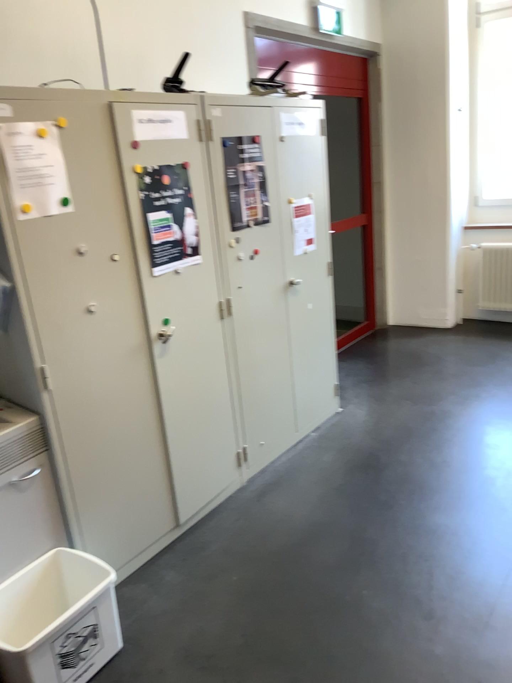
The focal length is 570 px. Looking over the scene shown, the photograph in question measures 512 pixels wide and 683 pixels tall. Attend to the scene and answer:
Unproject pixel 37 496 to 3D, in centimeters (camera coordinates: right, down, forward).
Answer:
(-78, 58, 202)

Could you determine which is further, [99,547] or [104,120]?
[99,547]

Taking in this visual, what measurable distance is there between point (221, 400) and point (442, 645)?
55.6 inches

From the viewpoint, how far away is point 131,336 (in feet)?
7.47

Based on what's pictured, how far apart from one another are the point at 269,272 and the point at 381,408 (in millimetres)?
1267

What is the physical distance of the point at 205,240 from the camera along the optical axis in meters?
2.60

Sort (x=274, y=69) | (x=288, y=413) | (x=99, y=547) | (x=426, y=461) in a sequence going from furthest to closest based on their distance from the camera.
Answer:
(x=274, y=69) → (x=288, y=413) → (x=426, y=461) → (x=99, y=547)

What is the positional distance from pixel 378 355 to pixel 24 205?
3328 mm

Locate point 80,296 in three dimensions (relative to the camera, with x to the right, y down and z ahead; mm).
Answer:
(-637, -138, 2062)

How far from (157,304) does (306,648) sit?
1.40 metres

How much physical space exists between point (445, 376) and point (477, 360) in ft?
1.28

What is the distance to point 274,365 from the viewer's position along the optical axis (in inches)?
126

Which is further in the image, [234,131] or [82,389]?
[234,131]

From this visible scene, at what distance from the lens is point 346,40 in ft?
14.6

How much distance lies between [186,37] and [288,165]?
0.89m

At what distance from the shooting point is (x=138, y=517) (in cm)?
241

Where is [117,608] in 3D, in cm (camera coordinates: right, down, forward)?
(-53, 105, 217)

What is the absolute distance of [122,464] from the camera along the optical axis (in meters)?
2.31

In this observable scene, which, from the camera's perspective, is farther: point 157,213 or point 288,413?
point 288,413

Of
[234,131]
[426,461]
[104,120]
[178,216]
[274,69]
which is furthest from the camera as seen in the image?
[274,69]

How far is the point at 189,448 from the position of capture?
2637 millimetres

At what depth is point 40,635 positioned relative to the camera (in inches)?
69.4

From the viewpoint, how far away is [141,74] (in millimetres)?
2836
